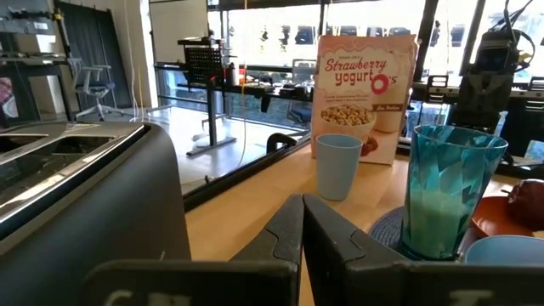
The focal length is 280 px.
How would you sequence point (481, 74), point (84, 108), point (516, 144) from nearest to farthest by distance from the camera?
point (481, 74)
point (516, 144)
point (84, 108)

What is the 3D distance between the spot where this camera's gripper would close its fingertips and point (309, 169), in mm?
498

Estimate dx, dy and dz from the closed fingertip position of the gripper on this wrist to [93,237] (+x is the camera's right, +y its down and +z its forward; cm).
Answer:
(-9.2, 1.8, 1.4)

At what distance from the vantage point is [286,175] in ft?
1.874

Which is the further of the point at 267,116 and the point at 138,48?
the point at 138,48

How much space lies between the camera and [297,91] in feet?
7.197

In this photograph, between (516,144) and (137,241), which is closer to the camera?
(137,241)

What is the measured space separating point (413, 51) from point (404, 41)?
29 mm

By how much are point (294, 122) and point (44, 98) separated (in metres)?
3.610

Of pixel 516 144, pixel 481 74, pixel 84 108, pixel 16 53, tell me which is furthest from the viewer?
pixel 84 108

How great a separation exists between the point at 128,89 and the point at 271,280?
17.845ft

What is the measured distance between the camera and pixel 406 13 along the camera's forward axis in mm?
2925

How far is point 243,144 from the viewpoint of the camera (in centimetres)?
338.7

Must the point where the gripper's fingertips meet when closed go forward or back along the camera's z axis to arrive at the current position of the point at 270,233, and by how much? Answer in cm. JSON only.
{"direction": "back", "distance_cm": 3.8}

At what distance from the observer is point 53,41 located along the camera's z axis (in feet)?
11.224

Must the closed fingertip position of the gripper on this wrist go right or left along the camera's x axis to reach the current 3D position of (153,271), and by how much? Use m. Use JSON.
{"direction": "left", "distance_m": 0.026}

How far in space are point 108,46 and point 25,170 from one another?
5.206 m

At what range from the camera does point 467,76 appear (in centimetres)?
47.5

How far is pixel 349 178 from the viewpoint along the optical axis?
46.5 centimetres

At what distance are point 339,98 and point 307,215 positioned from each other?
1.858ft

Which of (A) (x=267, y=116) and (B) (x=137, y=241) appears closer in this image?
(B) (x=137, y=241)

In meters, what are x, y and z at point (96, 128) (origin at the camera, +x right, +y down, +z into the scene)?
(-0.144, -0.022, 0.221)

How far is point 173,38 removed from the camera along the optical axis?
162.41 inches

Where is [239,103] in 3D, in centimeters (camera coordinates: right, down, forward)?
(-53.4, -79.3, 416.3)

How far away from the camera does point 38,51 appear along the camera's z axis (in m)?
3.317

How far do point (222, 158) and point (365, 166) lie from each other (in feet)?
8.042

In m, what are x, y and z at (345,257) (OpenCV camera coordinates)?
(0.016, 0.022, 0.060)
